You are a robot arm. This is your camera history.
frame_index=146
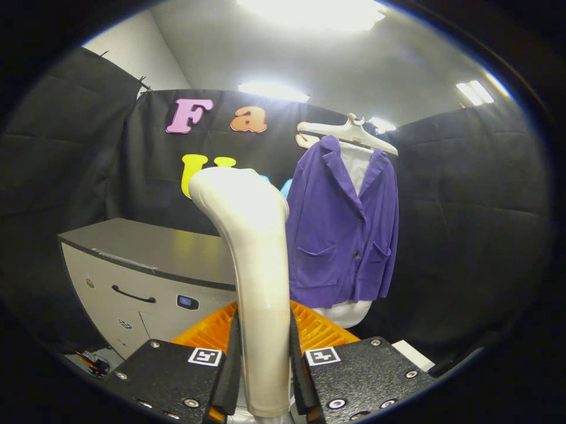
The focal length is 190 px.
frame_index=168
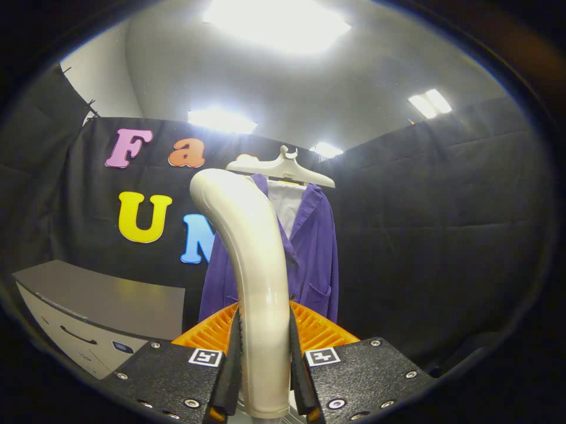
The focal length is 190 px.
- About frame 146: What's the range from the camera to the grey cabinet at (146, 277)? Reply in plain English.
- The range from the camera to the grey cabinet at (146, 277) is 11.6 in.
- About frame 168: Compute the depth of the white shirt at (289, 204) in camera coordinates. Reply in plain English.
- The white shirt at (289, 204) is at a depth of 23.1 in.
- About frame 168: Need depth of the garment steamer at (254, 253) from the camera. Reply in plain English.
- The image puts the garment steamer at (254, 253) at a depth of 4.6 in.
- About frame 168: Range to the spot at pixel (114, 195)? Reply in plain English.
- The spot at pixel (114, 195) lies at roughly 29.0 in from the camera.
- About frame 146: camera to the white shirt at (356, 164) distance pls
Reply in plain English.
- Along the camera's viewing axis, the white shirt at (356, 164) is 22.9 in out.
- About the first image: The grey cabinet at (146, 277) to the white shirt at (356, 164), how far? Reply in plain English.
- The 3D distance between the grey cabinet at (146, 277) and the white shirt at (356, 164) comes to 26.3 in.
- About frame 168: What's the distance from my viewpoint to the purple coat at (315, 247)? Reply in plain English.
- By my estimate, the purple coat at (315, 247) is 22.2 in from the camera.
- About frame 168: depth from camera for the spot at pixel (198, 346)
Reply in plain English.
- The estimated depth of the spot at pixel (198, 346) from the camera is 2.7 in.
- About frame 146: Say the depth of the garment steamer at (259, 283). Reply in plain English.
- The distance between the lens and the garment steamer at (259, 283) is 4.3 in.
